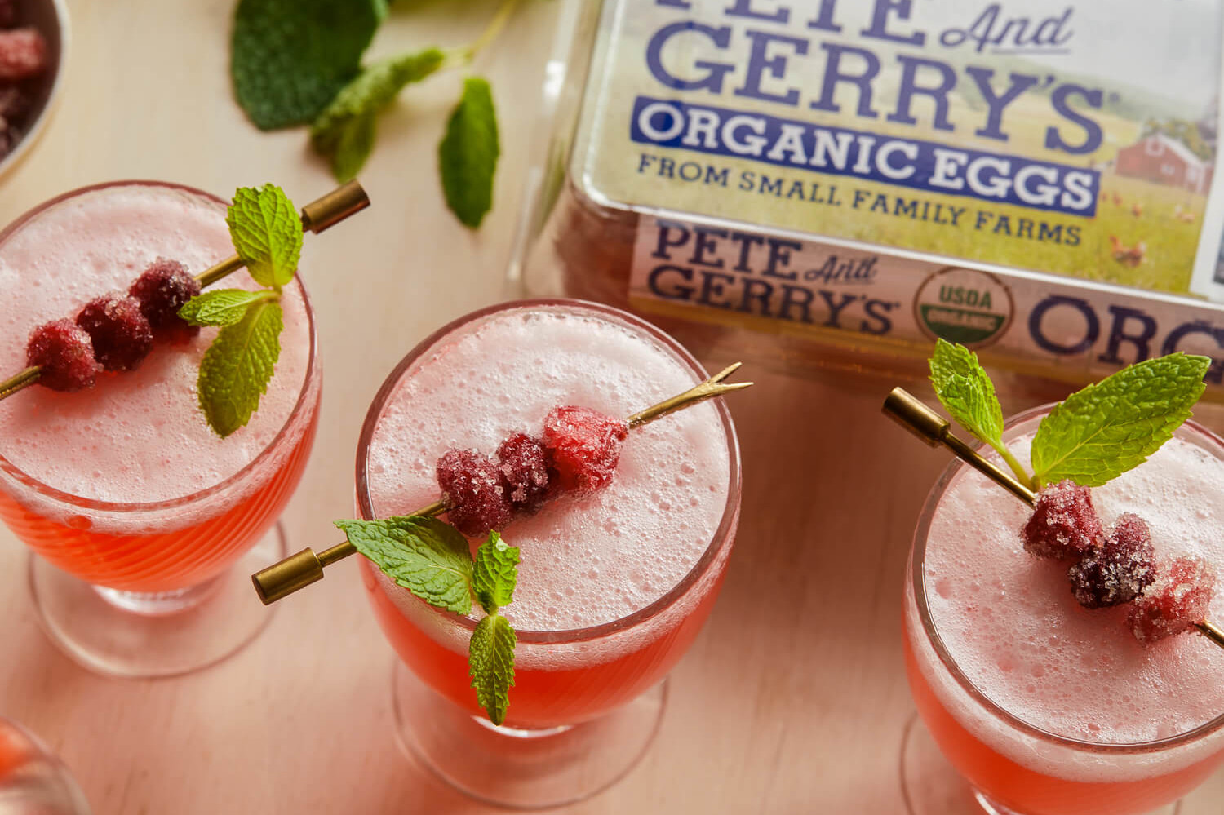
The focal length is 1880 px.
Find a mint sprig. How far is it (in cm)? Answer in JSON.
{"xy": [1079, 418], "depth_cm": 41.5}
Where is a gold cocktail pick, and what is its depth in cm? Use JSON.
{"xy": [313, 564], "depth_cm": 39.9}
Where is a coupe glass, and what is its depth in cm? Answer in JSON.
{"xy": [555, 671], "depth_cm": 40.5}
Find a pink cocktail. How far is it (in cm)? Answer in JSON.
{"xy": [570, 551], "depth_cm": 41.1}
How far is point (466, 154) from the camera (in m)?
0.540
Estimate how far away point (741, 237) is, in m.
0.484
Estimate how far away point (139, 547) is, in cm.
42.6
